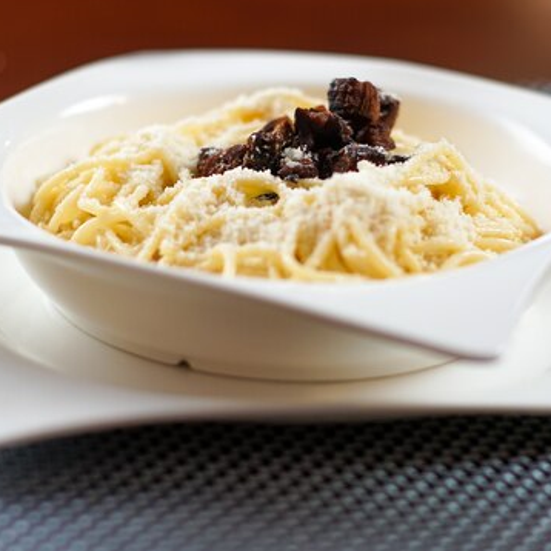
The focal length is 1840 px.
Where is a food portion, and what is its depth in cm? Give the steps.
Pixel: (287, 194)
Edge pixels: (37, 190), (536, 227)
Size in pixels = √((536 - 37)² + (227 - 190)²) = 500 px
True size ≈ 16.5 cm
Distance = focal length × true size / size in pixels = 1840 × 16.5 / 500 = 60.7 cm
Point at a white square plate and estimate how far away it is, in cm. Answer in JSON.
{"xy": [116, 388], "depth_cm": 51.3}
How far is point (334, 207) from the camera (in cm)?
56.0
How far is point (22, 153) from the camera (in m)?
0.642
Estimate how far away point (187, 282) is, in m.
0.501
